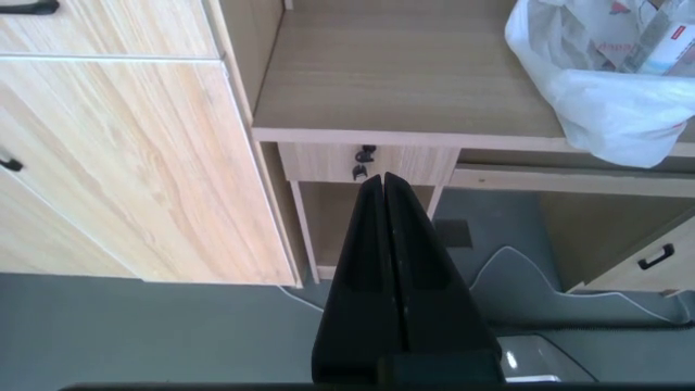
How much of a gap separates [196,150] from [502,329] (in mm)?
974

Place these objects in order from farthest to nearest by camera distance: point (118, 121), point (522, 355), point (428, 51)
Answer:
point (522, 355), point (428, 51), point (118, 121)

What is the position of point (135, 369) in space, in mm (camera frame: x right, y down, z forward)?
(-589, 467, 1019)

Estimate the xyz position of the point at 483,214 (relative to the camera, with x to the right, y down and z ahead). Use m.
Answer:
(0.493, 0.039, 1.280)

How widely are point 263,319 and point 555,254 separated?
95.8 centimetres

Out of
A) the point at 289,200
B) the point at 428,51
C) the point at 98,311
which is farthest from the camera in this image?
the point at 98,311

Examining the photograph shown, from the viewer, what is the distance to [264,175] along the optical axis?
647 mm

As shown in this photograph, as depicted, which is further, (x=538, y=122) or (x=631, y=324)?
(x=631, y=324)

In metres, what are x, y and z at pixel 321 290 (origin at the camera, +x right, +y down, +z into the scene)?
(-0.072, 0.275, 1.147)

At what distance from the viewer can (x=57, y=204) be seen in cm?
75.0

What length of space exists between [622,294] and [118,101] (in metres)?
1.418

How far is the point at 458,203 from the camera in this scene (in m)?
1.304

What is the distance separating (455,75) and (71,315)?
1268 mm

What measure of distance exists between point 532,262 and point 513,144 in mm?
789

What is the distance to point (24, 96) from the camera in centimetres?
51.4

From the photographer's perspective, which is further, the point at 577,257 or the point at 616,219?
the point at 577,257

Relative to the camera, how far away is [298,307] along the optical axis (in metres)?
1.118

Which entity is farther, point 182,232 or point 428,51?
point 182,232

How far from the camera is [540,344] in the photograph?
3.383 ft

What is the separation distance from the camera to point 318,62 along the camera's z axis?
24.58 inches

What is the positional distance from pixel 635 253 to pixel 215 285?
3.805 ft

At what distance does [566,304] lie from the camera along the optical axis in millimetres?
1117

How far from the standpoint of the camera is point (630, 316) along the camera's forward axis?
1096 mm
